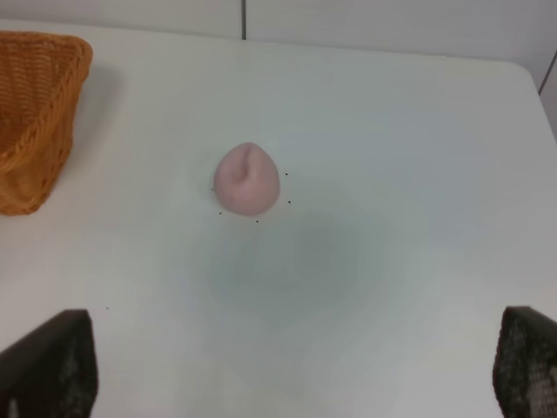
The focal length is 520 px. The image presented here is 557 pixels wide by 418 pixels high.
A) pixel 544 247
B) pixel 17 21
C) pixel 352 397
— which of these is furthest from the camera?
pixel 17 21

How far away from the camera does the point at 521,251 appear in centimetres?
46.4

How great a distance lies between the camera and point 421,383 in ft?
1.26

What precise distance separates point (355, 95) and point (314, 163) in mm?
129

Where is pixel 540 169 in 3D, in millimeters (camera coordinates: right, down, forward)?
(266, -43, 534)

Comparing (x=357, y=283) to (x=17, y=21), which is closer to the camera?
(x=357, y=283)

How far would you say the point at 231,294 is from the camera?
43.7 centimetres

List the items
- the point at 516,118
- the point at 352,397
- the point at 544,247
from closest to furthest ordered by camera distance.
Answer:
the point at 352,397 → the point at 544,247 → the point at 516,118

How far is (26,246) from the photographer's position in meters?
0.48

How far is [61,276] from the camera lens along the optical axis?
0.45 meters

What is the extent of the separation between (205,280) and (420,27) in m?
0.43

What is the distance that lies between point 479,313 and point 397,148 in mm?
200

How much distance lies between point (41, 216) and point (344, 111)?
33.5cm

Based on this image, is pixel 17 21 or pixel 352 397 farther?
pixel 17 21

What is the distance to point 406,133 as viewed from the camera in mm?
569

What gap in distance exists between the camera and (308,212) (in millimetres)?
493

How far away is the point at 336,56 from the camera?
2.214 ft

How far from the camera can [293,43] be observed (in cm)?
70.0

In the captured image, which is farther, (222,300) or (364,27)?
(364,27)

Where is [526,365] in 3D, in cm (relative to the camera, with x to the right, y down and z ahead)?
(4.8, 2.9, 10.2)

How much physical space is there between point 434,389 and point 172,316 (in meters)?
0.21

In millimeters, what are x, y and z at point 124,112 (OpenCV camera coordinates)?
(-172, -113, 599)

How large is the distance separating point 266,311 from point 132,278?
12.0cm
